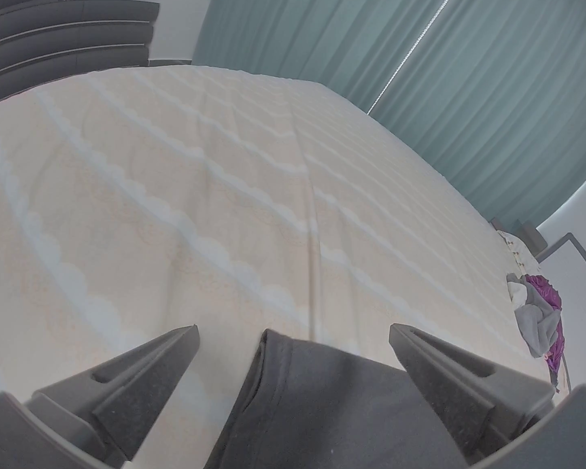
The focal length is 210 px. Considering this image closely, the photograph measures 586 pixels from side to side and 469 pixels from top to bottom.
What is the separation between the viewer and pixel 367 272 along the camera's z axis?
203mm

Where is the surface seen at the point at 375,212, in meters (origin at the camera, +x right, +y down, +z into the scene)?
(0.119, -0.031, 0.292)

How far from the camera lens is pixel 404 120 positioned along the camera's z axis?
1207 mm

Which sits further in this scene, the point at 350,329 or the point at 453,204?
the point at 453,204

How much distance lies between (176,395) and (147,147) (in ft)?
0.677

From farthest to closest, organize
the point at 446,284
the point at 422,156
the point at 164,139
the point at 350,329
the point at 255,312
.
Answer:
the point at 422,156 → the point at 446,284 → the point at 164,139 → the point at 350,329 → the point at 255,312

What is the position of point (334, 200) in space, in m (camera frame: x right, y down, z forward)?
(0.051, -0.041, 0.254)

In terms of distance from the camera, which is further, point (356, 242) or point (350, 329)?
point (356, 242)

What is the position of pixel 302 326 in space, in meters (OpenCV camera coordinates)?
(0.007, 0.064, 0.139)

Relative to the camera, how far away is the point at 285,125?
1.100ft

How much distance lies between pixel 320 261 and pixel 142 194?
0.156 m

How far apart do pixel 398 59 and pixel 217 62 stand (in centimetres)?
147.3

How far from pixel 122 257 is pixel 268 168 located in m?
0.175

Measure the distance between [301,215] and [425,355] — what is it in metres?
0.163

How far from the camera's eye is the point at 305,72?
127.4 centimetres

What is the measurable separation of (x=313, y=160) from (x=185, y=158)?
0.596 feet

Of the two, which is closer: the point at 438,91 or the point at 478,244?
the point at 478,244

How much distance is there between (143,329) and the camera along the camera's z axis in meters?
0.092

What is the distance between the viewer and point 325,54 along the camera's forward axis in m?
1.152

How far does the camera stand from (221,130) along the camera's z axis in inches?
9.63

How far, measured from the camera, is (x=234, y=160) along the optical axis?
0.712 ft

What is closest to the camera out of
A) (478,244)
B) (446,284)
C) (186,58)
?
(446,284)

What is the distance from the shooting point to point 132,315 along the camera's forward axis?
0.093 meters
